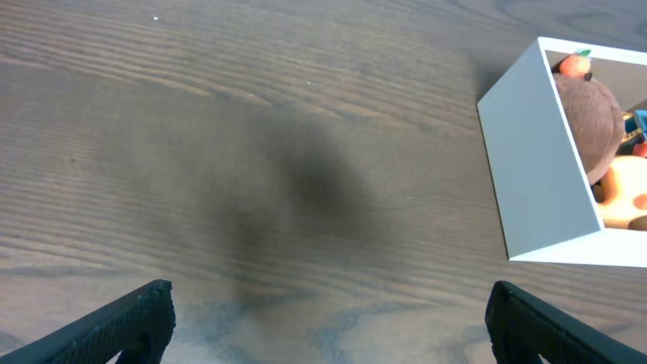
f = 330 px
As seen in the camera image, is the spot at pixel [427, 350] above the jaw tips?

no

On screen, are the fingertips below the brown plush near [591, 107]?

yes

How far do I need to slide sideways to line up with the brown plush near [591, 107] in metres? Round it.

0.23 right

